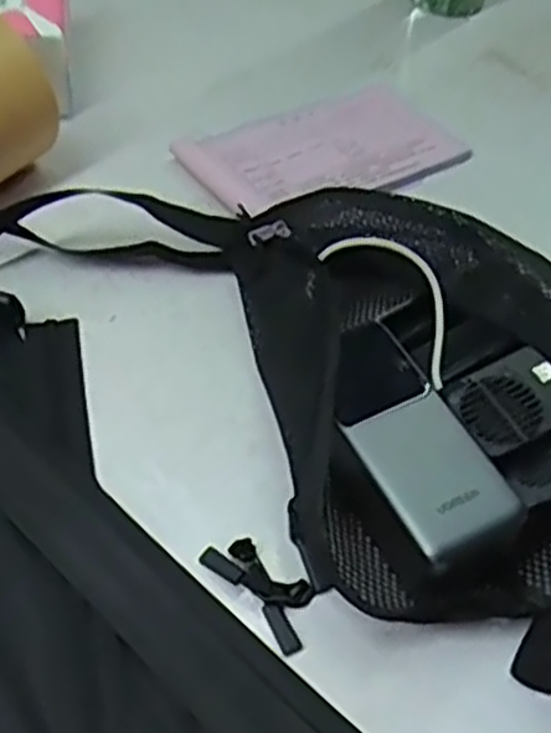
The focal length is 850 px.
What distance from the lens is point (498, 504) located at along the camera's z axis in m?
0.373

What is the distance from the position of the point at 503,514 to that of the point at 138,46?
2.241ft

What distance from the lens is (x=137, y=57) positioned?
87.9 centimetres

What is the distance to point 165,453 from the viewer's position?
1.446ft

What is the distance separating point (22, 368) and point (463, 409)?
0.236 m

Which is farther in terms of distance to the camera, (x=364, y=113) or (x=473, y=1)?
(x=473, y=1)

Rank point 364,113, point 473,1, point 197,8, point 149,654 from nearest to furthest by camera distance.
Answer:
point 149,654, point 364,113, point 473,1, point 197,8

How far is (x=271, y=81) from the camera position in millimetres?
865

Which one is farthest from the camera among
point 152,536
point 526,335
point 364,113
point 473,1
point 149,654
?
point 473,1

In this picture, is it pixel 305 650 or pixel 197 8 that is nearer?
pixel 305 650

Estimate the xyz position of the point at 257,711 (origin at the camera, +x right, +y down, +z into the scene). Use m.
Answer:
(-0.008, 0.144, 0.358)

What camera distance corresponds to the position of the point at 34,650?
36.0cm

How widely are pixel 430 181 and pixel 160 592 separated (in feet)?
1.163

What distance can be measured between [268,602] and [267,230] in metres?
0.215

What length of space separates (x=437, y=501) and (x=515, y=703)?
0.090m

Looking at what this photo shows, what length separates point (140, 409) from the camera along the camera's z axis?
0.459m

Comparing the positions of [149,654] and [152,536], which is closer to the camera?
[149,654]

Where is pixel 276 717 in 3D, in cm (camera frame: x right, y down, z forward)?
(0.0, 14.6, 35.7)

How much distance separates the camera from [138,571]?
0.391 m

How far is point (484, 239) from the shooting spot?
52.4cm

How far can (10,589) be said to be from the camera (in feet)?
1.235

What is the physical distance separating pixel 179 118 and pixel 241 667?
700mm

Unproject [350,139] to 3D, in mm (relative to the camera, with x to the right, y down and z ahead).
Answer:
(53, -162, 608)
